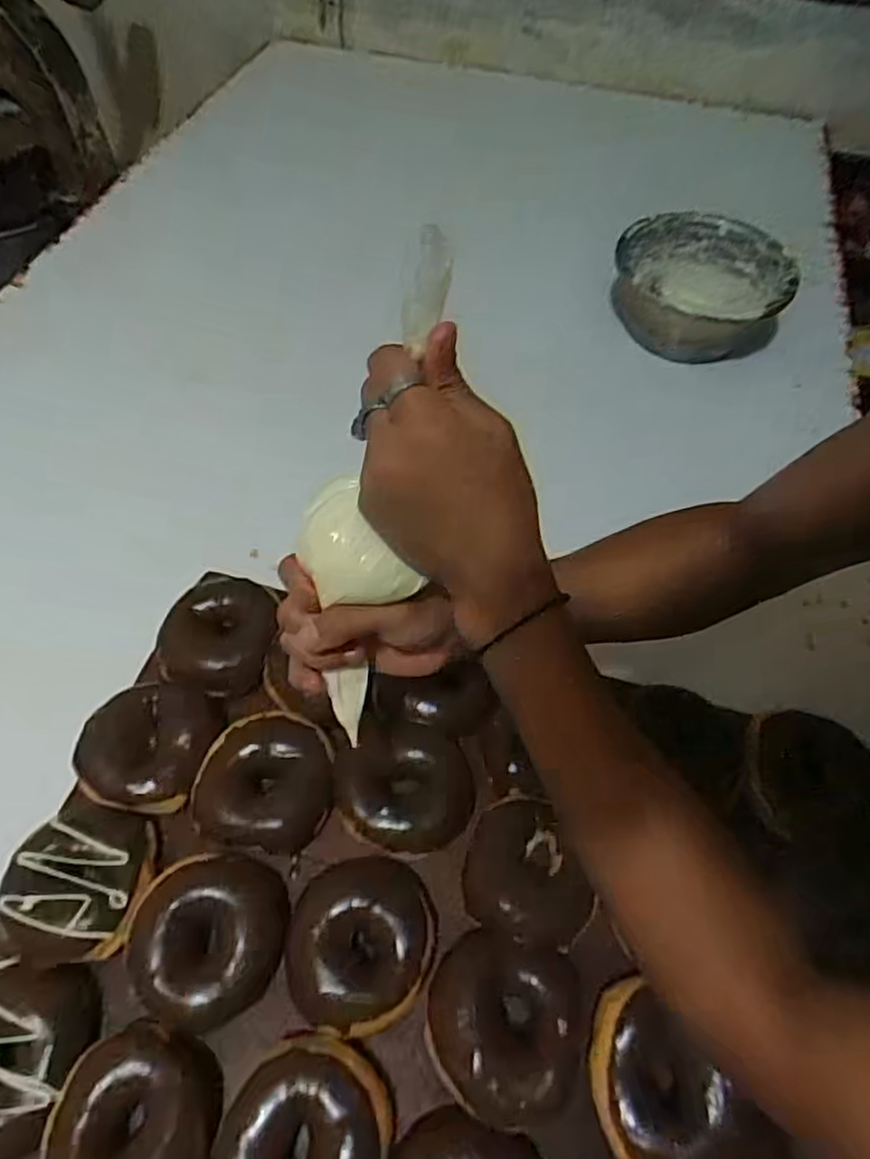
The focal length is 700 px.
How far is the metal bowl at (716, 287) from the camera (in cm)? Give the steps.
Opposite edges: (610, 288), (798, 287)
True span ≈ 21.9 cm
Apparent span = √((798 - 610)² + (288 - 287)²) = 188 px
Depth = focal length × true span / apparent span = 700 × 21.9 / 188 = 81.5 cm
